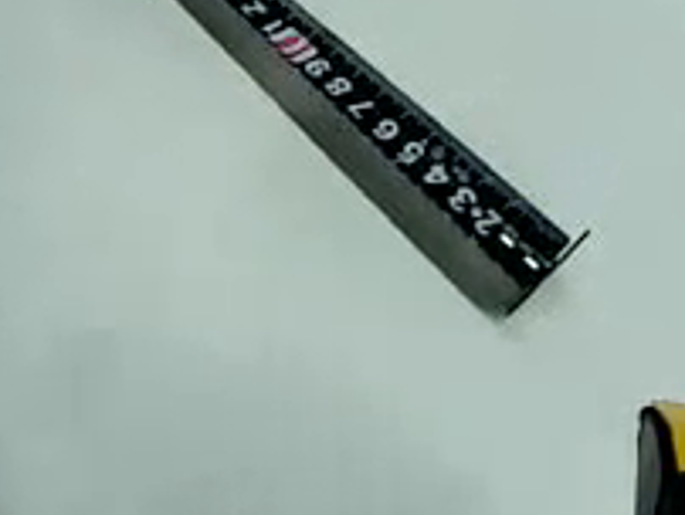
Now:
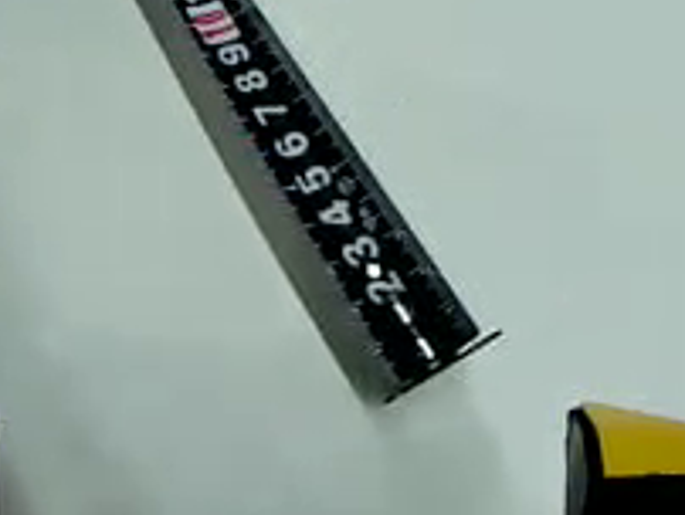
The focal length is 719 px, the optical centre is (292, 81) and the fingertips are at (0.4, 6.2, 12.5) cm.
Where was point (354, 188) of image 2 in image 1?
[444, 152]
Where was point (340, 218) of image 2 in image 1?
[440, 178]
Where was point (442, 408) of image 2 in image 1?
[549, 309]
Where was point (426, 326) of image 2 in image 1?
[528, 243]
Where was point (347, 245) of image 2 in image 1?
[451, 197]
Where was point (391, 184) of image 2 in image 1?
[473, 146]
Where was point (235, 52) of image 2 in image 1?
[318, 65]
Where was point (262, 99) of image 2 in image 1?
[352, 99]
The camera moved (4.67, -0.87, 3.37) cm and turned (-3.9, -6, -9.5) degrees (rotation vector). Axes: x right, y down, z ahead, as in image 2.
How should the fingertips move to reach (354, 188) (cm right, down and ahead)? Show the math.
In image 1: (444, 152)
Lens distortion: small
Without the rotation = (444, 152) rotated by (3.9, 6, 9.5) degrees = (513, 135)
Shift in x = 513 - 354 = 159 px
Pixels from centre = 513 - 292 = 221 px
Depth = (focal length · move right - pixels from centre · move ahead) / shift = (719 · 4.67 - 221 · 3.37) / 159 = (3357.73 - 744.77) / 159 = 2612.96 / 159 = 16.4 cm
Right of the camera = (x - centre x) · depth / focal length = (354 - 292) · 16.4 / 719 = 1.4 cm
Down from the camera = (y - centre y) · depth / focal length = (188 - 81) · 16.4 / 719 = 2.4 cm
From the fingertips = (right, down, depth) - fingertips = (1.4, 2.4, 16.4) - (0.4, 6.2, 12.5) = (1.0, -3.8, 3.9) cm
Is that point where the fingertips would close? no
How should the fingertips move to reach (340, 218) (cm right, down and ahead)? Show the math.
In image 1: (440, 178)
Lens distortion: small
Without the rotation = (440, 178) rotated by (3.9, 6, 9.5) degrees = (504, 160)
Shift in x = 504 - 340 = 164 px
Pixels from centre = 504 - 292 = 212 px
Depth = (focal length · move right - pixels from centre · move ahead) / shift = (719 · 4.67 - 212 · 3.37) / 164 = (3357.73 - 714.44) / 164 = 2643.29 / 164 = 16.1 cm
Right of the camera = (x - centre x) · depth / focal length = (340 - 292) · 16.1 / 719 = 1.1 cm
Down from the camera = (y - centre y) · depth / focal length = (218 - 81) · 16.1 / 719 = 3.1 cm
From the fingertips = (right, down, depth) - fingertips = (1.1, 3.1, 16.1) - (0.4, 6.2, 12.5) = (0.7, -3.1, 3.6) cm
Is that point where the fingertips would close? no
